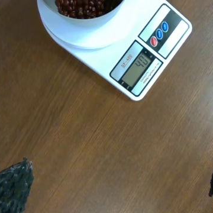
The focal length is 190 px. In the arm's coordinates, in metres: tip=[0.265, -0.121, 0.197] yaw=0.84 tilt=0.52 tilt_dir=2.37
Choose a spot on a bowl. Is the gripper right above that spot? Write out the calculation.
Bowl: pixel (83, 13)
Spot straight below the gripper: (121, 136)
Error right in the image ≈ -0.053 m
Error up in the image ≈ 0.170 m
Image right, in the arm's axes = (cos(yaw), sin(yaw)) = (cos(0.84), sin(0.84)) = (0.667, 0.745)
Image up, in the arm's axes = (-sin(yaw), cos(yaw)) = (-0.745, 0.667)
Move = error right · image right + error up · image up = -0.053 · (0.667, 0.745) + 0.170 · (-0.745, 0.667) = (-0.162, 0.074) m
Goal = tip + move = (0.265, -0.121) + (-0.162, 0.074) = (0.103, -0.047) m
Length of the move = √((-0.162)² + 0.074²) = 0.178 m
Lined up (within 0.02 m)? 0.178 ≥ 0.02, so no
